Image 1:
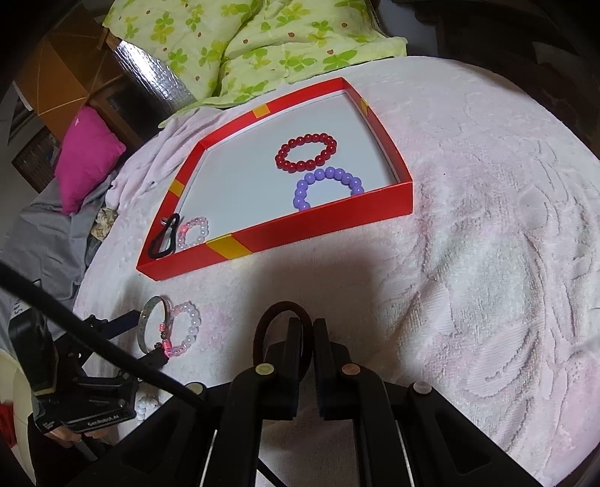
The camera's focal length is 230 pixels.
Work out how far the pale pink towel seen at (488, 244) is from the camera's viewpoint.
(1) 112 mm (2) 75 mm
1
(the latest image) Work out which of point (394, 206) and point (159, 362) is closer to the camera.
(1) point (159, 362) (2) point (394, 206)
2
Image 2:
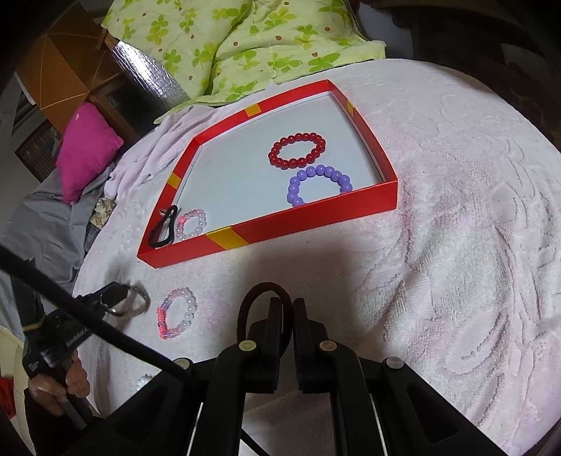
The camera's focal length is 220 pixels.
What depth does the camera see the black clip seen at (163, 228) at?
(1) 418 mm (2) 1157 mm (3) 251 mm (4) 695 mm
3
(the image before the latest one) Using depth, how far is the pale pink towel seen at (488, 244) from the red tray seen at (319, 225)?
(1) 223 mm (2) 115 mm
2
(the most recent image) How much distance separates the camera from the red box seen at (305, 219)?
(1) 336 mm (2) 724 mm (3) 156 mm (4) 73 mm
3
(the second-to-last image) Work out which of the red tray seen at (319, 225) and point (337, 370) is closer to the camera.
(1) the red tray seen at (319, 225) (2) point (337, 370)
2
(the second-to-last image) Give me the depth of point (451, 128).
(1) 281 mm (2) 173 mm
2
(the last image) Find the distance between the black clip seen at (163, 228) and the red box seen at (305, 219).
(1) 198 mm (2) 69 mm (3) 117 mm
1
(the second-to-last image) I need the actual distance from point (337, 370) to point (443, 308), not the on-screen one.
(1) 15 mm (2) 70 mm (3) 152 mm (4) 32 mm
2
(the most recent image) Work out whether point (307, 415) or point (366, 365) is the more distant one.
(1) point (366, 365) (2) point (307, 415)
2
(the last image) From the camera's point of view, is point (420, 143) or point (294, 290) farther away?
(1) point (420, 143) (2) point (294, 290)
1
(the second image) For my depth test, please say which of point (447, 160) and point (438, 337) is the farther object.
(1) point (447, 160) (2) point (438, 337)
1
